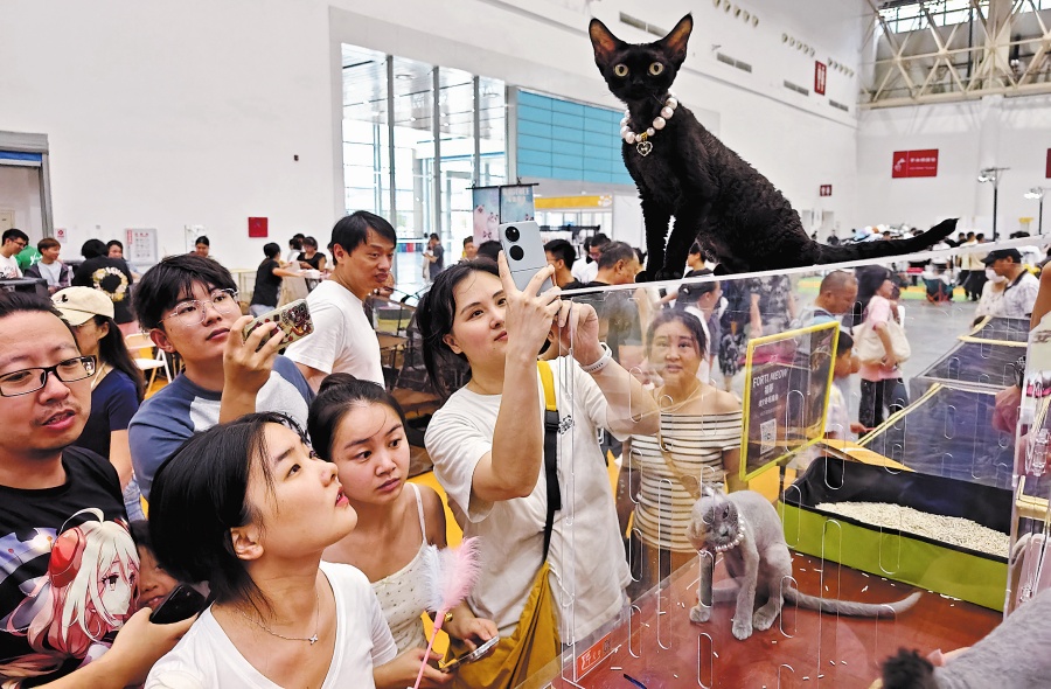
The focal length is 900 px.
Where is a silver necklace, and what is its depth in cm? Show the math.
Pixel: (292, 638)
Opposite edges: (244, 618), (320, 621)
Span in the image = √((320 − 244)² + (621 − 618)²) = 76 px
Real span ≈ 12.2 cm
Distance from the camera = focal length × real span / span in the image = 900 × 12.2 / 76 = 144.5 cm
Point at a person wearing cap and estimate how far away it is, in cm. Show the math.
Pixel: (105, 383)
Opposite edges: (84, 287), (136, 516)
Span in the image = √((136 − 84)² + (516 − 287)²) = 235 px
Real span ≈ 65.6 cm
Distance from the camera = focal length × real span / span in the image = 900 × 65.6 / 235 = 251.2 cm
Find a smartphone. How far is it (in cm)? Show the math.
Pixel: (523, 252)
Opposite edges: (513, 223), (538, 293)
Span in the image = √((538 − 513)² + (293 − 223)²) = 74 px
Real span ≈ 12.4 cm
Distance from the camera = focal length × real span / span in the image = 900 × 12.4 / 74 = 150.8 cm
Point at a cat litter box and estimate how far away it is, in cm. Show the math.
Pixel: (899, 543)
Opposite edges: (782, 496), (1004, 557)
Span in the image = √((1004 − 782)² + (557 − 496)²) = 230 px
Real span ≈ 42.8 cm
Distance from the camera = focal length × real span / span in the image = 900 × 42.8 / 230 = 167.5 cm
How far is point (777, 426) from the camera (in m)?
1.66
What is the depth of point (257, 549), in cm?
138.5
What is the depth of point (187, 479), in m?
1.41
